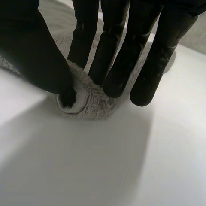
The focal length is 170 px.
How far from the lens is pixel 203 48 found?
0.609 m

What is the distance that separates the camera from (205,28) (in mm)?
580

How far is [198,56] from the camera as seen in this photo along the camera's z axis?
566 millimetres

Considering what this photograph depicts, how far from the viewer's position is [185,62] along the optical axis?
0.498 m
